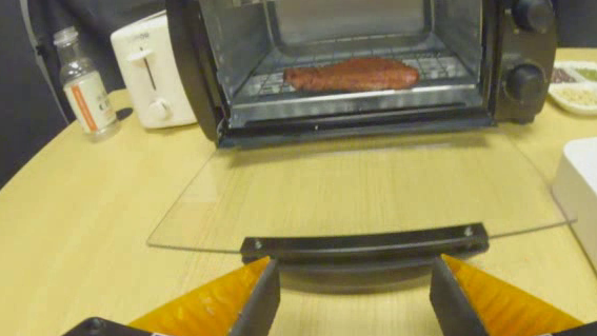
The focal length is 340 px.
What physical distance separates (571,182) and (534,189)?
0.142ft

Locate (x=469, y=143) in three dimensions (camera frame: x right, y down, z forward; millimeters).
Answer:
(157, -23, 285)

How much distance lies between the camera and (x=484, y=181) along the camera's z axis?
0.788ft

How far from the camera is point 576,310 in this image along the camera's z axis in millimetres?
127

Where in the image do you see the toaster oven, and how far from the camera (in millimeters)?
(362, 44), 438 millimeters

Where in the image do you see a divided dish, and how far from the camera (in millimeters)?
(596, 86), 283 millimeters

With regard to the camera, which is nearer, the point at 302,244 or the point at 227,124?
the point at 302,244

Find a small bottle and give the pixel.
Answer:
[85,84]

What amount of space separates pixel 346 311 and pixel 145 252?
0.170 metres

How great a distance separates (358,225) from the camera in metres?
0.236

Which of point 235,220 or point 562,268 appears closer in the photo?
point 562,268

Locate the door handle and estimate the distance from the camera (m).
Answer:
[364,244], 0.172 m

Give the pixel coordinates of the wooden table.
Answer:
[23, 242]

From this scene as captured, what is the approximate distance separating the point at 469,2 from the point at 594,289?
293 mm

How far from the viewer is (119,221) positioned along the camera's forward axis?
0.294 meters

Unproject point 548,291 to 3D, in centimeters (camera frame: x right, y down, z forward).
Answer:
(14.1, 9.1, 14.7)

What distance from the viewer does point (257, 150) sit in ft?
1.150

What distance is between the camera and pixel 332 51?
44.6cm

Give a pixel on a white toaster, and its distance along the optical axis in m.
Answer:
(153, 67), 0.369 m

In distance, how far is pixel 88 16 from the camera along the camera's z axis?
0.609 meters

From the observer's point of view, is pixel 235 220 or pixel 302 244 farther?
pixel 235 220

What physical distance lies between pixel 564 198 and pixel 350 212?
161 millimetres

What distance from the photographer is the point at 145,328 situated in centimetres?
9.1
